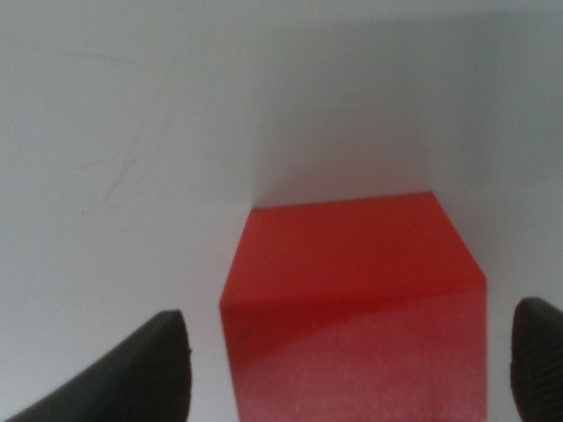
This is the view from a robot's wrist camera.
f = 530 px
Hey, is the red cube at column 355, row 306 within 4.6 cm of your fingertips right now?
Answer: yes
